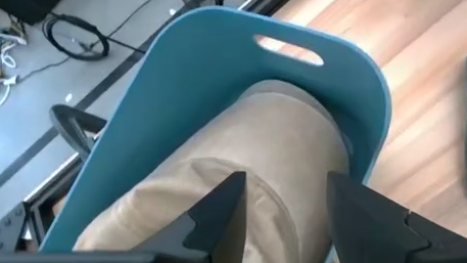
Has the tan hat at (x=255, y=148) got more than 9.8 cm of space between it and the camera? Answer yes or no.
Yes.
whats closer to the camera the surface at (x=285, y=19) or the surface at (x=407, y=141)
The surface at (x=407, y=141).
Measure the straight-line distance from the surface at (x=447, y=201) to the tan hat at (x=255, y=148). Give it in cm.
About 15.7 cm.
